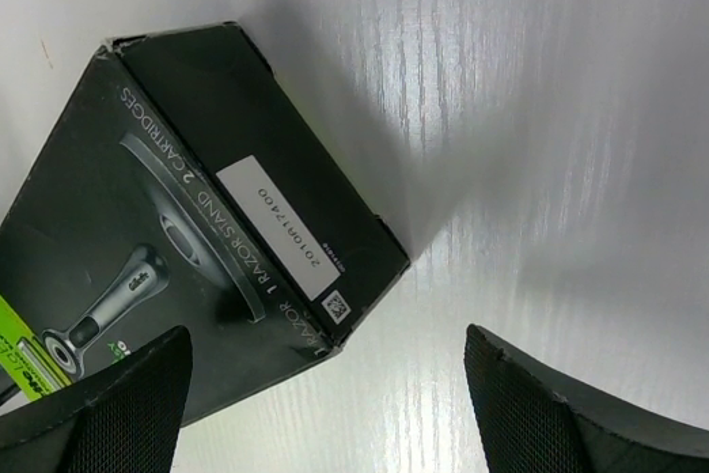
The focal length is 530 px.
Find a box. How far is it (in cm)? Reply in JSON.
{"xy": [181, 200], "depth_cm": 13.5}
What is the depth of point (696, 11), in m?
0.114
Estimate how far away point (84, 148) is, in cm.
14.4
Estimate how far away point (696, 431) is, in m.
0.077
